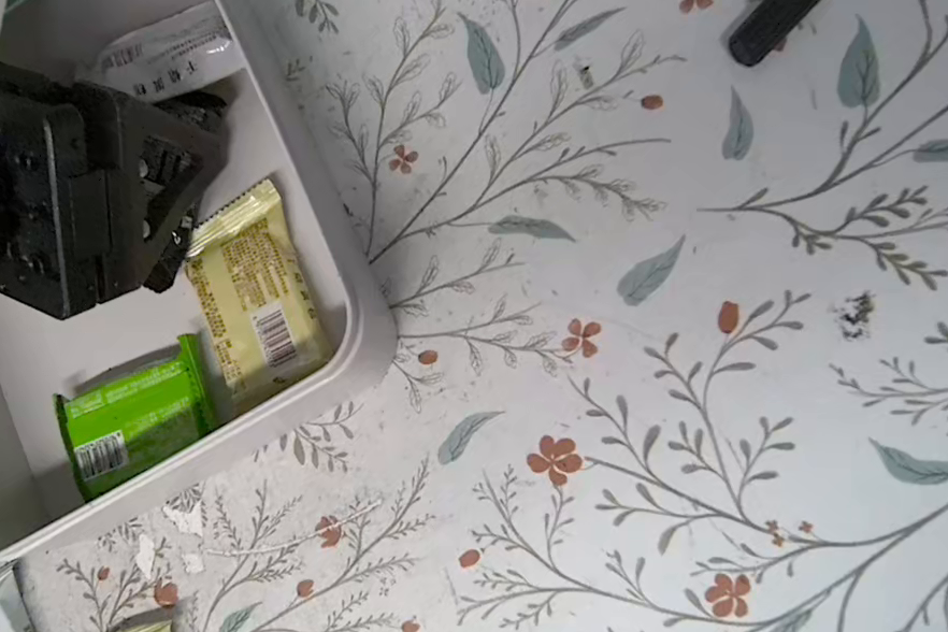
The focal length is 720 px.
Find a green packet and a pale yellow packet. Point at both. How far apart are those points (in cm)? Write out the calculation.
Green packet: pixel (133, 417), depth ≈ 31.3 cm
Pale yellow packet: pixel (255, 297), depth ≈ 30.4 cm
Offset in the image plane ≈ 7.2 cm
Depth offset = 31.3 − 30.4 = 0.9 cm
Total distance = √(offset in the image plane² + depth offset²) = √(7.2² + 0.9²) = 7.3 cm
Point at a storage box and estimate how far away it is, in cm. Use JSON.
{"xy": [362, 328], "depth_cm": 26.0}
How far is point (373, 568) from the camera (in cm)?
30.4
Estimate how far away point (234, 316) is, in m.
0.304
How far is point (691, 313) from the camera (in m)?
0.280
